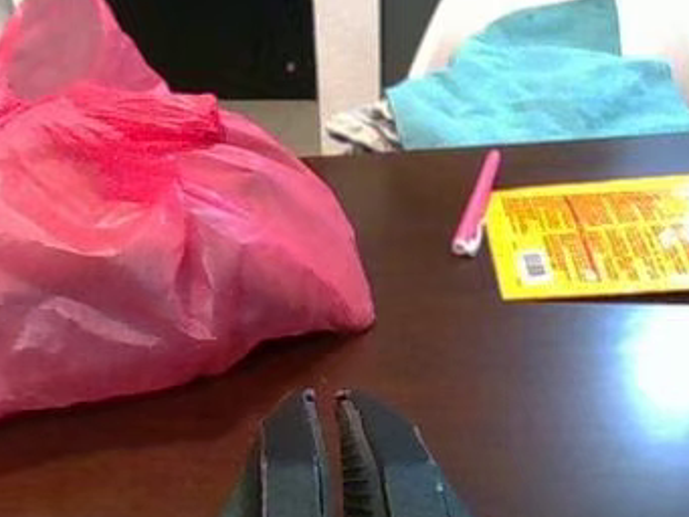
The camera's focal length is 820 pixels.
which is deeper the point at (x=643, y=277) or the point at (x=293, y=259)
the point at (x=643, y=277)
Which one is less deep in the scene, the point at (x=494, y=136) or the point at (x=429, y=394)?
the point at (x=429, y=394)
Depth to the point at (x=611, y=374), please. (Unit: cm)
32.0 cm
How far from the camera would you say the point at (x=130, y=451) is, in cm?
29.1 cm
If you measured straight from the point at (x=293, y=259) to the point at (x=611, y=374) with a ruler, what would you get, in cm?
12.8 cm
What distance is there between the point at (x=643, y=277) and the point at (x=429, y=394), in cm?
12.3 cm
